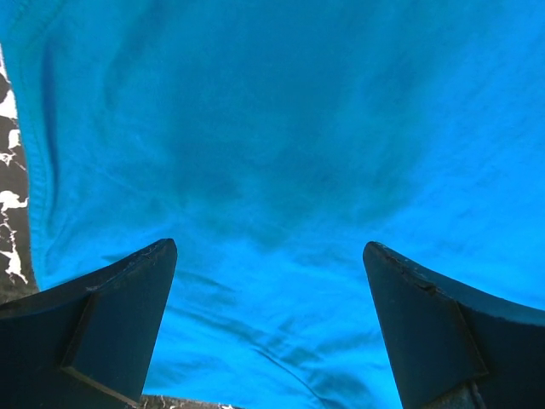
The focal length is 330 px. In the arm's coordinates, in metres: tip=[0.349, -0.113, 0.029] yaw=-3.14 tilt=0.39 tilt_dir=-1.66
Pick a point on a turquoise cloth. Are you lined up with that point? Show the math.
Turquoise cloth: at (275, 135)
Where the gripper would land: (268, 230)
Offset right in the image ≈ 0.002 m
Offset up in the image ≈ 0.047 m
Image right, in the arm's axes = (cos(yaw), sin(yaw)) = (cos(-3.14), sin(-3.14)) = (-1.000, -0.002)
Image up, in the arm's axes = (-sin(yaw), cos(yaw)) = (0.002, -1.000)
Move = offset right × image right + offset up × image up = 0.002 × (-1.000, -0.002) + 0.047 × (0.002, -1.000) = (-0.002, -0.047) m
New position = tip + move = (0.349, -0.113) + (-0.002, -0.047) = (0.347, -0.160) m
Length of the move = √((-0.002)² + (-0.047)²) = 0.047 m
Lined up (within 0.02 m)? 0.047 ≥ 0.02, so no
